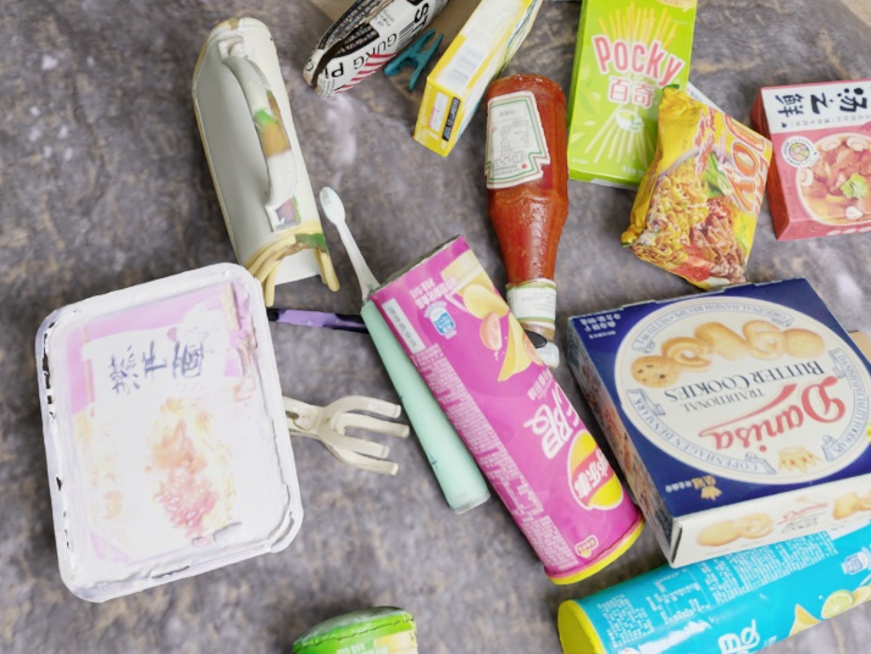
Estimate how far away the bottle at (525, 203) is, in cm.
77.6
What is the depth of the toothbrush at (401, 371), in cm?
71.0
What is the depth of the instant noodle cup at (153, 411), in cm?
66.0
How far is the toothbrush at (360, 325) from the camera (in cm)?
73.1
